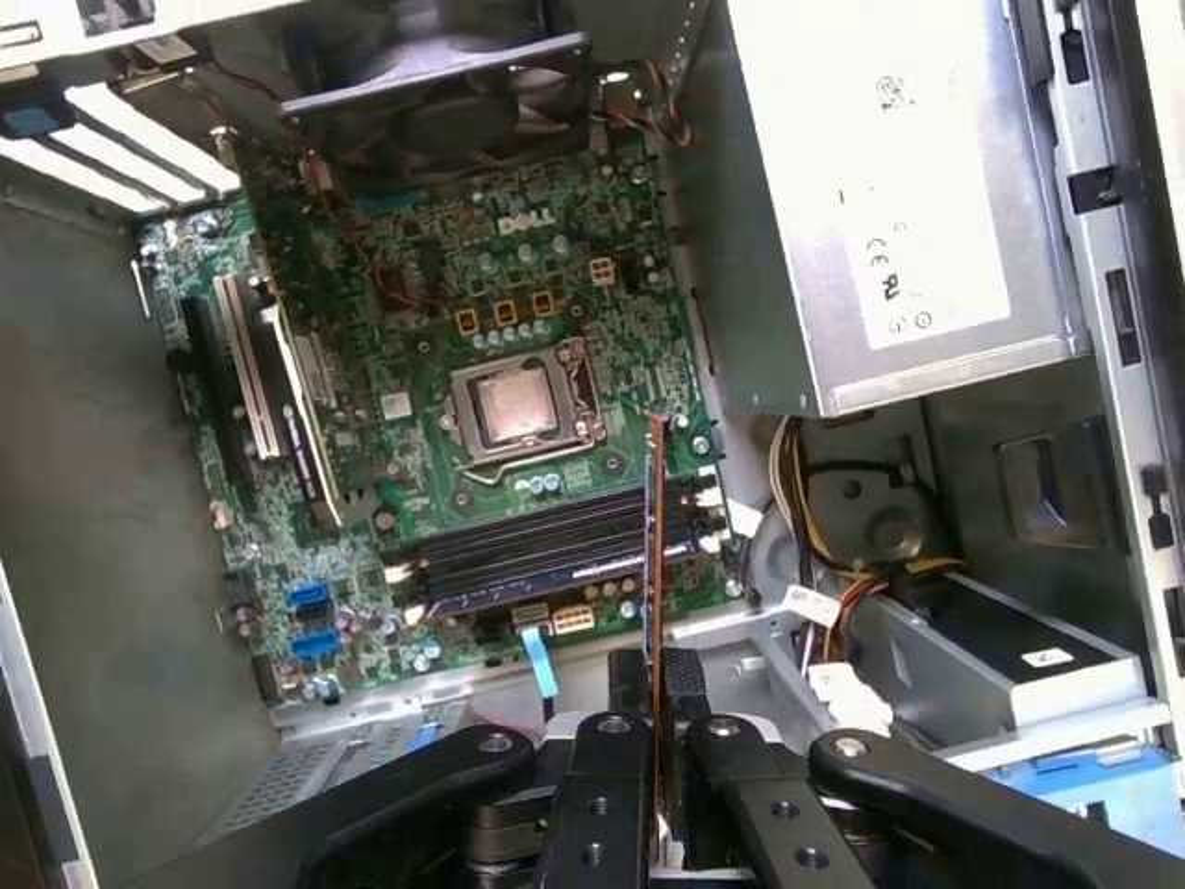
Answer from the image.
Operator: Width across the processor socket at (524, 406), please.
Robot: I'd estimate 4.8 cm.
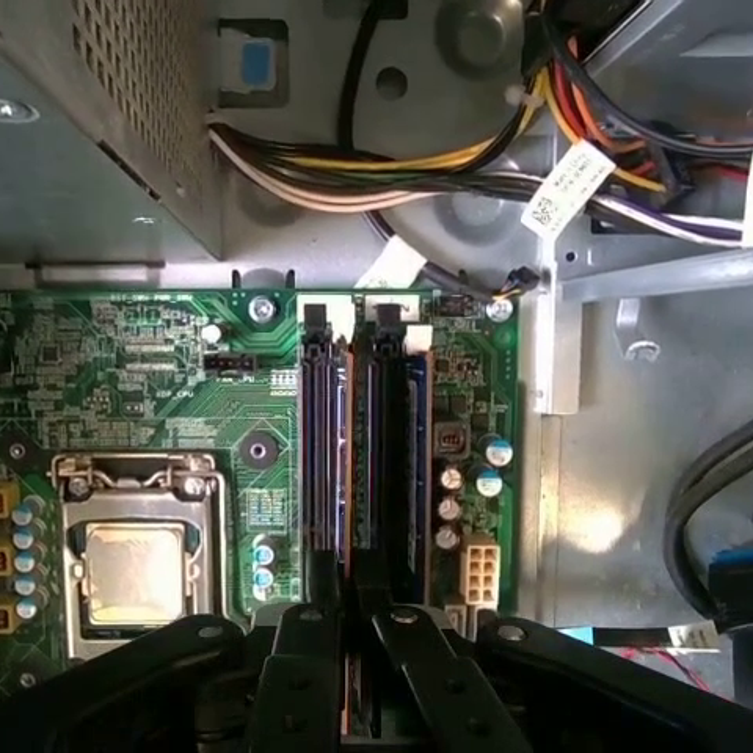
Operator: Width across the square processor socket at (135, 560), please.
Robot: I'd estimate 3.0 cm.
